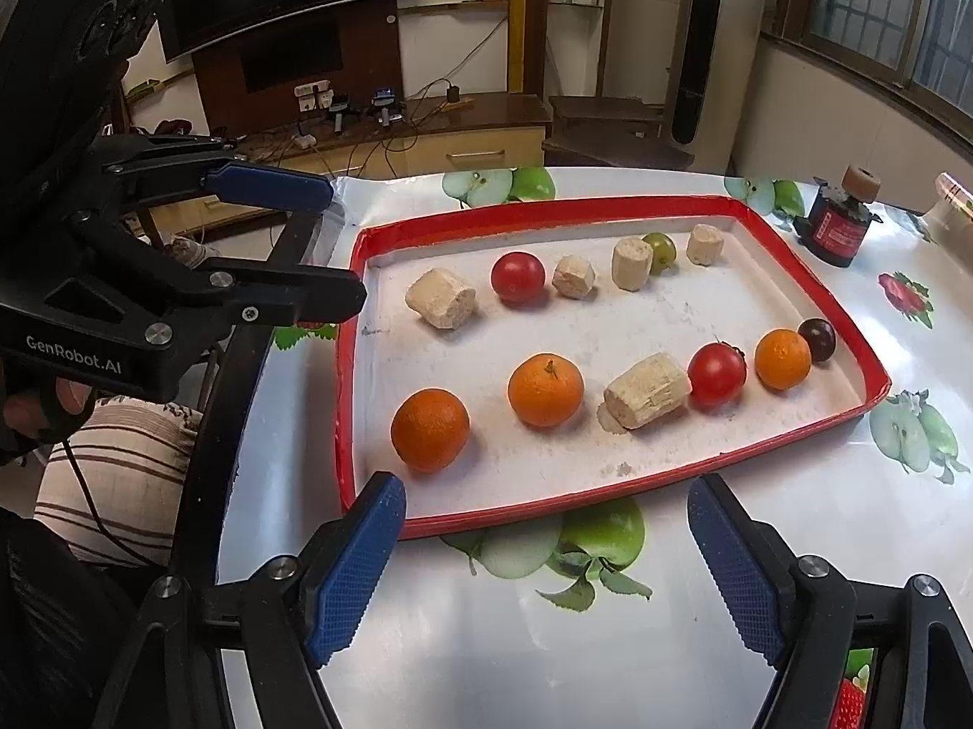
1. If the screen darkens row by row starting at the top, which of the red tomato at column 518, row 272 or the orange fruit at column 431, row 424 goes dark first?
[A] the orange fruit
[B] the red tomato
[B] the red tomato
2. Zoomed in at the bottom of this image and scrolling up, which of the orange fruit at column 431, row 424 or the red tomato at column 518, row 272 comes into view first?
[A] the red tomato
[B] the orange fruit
[B] the orange fruit
